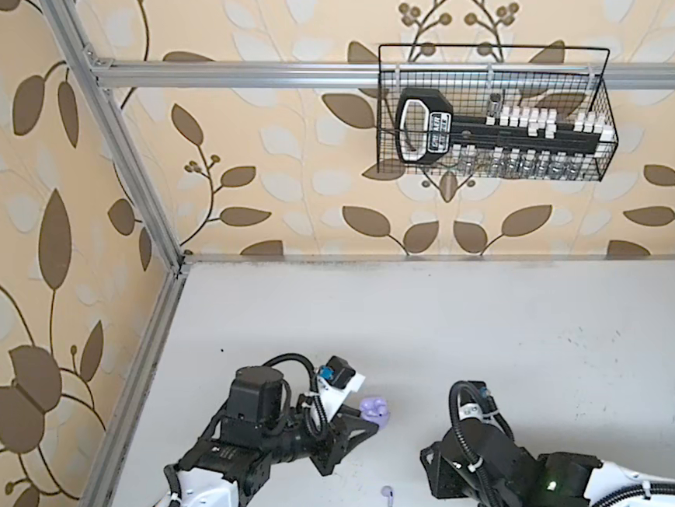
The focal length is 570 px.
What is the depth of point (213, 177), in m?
1.111
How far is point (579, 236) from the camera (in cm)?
121.7
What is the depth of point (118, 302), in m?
1.063
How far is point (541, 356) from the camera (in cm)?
106.4
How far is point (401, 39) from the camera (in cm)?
90.7
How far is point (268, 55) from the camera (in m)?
0.925
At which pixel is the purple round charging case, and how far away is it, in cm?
(374, 408), 82.0 cm
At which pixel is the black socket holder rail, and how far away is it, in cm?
(534, 142), 84.0 cm
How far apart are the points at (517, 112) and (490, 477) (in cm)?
51.9
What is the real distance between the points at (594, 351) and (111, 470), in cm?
88.4
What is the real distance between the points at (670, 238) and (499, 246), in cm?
36.1
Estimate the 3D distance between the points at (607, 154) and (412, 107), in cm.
30.1
